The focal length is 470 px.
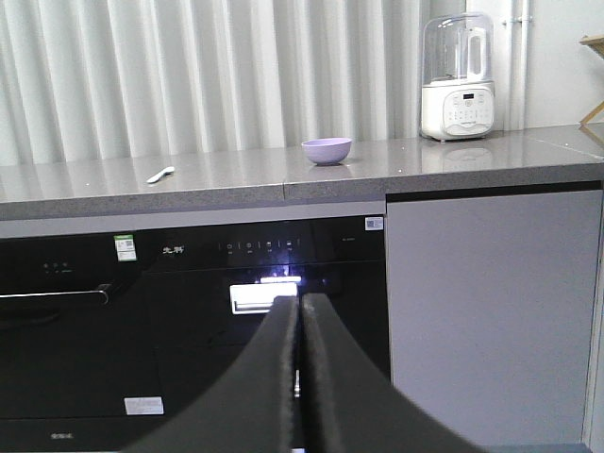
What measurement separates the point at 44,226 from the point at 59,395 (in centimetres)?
46.6

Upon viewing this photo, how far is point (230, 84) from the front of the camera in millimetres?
1610

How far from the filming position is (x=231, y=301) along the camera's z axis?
1.126 m

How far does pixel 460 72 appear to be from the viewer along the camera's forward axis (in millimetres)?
1427

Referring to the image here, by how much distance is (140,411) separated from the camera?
1.235 metres

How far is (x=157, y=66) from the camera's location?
1.622 metres

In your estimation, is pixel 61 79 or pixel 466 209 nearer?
pixel 466 209

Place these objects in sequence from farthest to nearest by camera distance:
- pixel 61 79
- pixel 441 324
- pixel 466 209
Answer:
pixel 61 79, pixel 441 324, pixel 466 209

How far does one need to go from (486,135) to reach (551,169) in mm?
506

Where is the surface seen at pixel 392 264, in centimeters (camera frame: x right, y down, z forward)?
(20.9, 12.5, 108.7)

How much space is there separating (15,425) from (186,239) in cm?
74.2

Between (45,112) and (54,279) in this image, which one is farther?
(45,112)

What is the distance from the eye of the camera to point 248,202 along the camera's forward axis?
1.060m

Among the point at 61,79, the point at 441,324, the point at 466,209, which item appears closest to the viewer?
the point at 466,209

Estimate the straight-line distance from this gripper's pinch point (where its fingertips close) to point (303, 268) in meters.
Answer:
0.984

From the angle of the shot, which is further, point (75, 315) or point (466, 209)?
point (75, 315)

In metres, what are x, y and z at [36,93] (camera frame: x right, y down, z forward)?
(-0.961, -0.424, 1.706)

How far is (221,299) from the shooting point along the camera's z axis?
1125 millimetres

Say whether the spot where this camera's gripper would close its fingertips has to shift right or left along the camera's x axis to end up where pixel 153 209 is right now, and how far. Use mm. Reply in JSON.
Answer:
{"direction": "left", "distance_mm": 341}

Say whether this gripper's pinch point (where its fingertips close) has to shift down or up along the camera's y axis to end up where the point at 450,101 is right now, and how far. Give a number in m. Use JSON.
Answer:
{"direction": "up", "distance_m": 0.348}

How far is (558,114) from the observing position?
1.561m

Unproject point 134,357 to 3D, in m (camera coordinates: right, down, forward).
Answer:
(-0.420, 0.367, 1.181)

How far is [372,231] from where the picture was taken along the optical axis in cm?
106.8

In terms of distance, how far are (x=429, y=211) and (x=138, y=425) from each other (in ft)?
3.076

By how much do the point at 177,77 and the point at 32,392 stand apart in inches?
41.67

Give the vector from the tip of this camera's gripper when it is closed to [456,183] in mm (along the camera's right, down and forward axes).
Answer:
(334, -90, 897)

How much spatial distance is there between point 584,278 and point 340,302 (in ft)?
1.815
